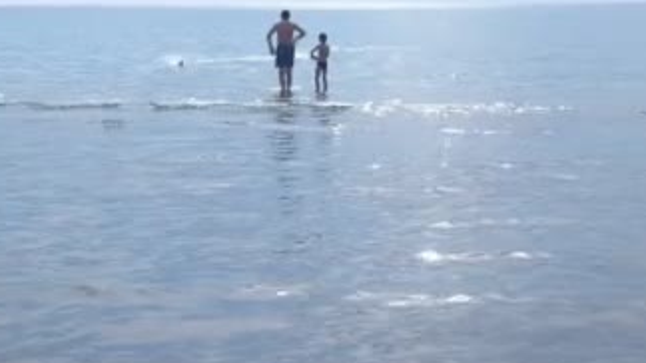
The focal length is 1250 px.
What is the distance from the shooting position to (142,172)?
17739 mm

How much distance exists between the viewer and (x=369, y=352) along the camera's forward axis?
8388 millimetres

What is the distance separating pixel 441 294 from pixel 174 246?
315 cm

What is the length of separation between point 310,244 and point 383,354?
396 centimetres

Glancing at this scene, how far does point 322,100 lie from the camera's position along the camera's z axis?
105 feet

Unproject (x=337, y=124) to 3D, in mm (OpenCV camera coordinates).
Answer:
(304, -1152, 25311)

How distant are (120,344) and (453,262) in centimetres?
386

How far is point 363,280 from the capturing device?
34.9 ft

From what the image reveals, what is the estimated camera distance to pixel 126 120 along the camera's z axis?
86.1ft

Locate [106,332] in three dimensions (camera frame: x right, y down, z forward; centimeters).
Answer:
(-154, 107, 893)

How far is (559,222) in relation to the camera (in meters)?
13.5

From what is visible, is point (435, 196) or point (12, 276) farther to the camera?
point (435, 196)

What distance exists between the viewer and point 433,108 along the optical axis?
1179 inches

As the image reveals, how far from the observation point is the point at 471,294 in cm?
1013

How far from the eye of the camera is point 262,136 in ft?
74.5

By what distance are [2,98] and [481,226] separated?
875 inches

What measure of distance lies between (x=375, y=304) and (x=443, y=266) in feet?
5.40

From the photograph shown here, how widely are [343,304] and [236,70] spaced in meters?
40.4

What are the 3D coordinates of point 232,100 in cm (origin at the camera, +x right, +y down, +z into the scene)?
(-234, -209, 3222)
